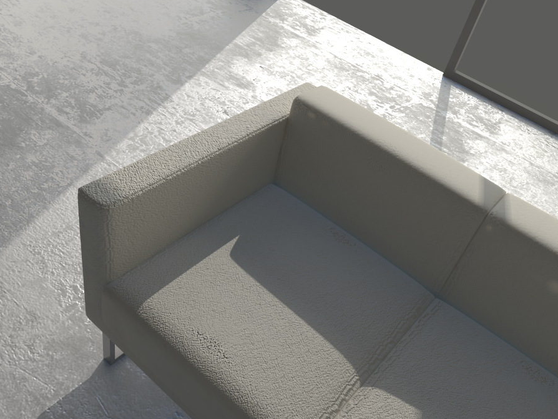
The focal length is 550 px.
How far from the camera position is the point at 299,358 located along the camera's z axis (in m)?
1.19

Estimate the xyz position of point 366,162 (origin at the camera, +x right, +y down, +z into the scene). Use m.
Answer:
(0.22, -0.12, 1.37)

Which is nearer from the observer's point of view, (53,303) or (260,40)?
(53,303)

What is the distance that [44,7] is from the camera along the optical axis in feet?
9.58

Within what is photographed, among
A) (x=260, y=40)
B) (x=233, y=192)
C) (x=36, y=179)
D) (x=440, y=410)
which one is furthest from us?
(x=260, y=40)

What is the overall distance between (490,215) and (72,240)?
1275 millimetres

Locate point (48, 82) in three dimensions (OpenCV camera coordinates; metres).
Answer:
(-1.01, -0.55, 2.42)

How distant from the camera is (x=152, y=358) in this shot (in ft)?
3.98

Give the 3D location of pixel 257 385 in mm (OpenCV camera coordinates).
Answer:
(-44, 357, 1120)

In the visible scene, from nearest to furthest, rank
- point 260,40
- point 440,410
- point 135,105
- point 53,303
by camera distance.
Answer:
point 440,410, point 53,303, point 135,105, point 260,40

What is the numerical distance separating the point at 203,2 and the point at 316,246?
2.40 m

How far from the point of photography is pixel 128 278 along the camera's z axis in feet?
4.16

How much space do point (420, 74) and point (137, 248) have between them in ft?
7.84

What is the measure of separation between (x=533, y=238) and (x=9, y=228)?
153cm

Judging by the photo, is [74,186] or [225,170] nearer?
[225,170]

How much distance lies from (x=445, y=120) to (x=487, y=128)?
227 mm

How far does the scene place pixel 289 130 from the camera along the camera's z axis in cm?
150

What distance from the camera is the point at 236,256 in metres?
1.36

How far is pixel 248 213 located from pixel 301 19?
229 centimetres

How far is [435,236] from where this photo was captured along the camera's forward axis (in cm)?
134

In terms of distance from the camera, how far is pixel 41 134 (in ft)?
7.07

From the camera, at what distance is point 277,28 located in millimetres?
3276

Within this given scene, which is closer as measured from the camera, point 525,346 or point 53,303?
point 525,346
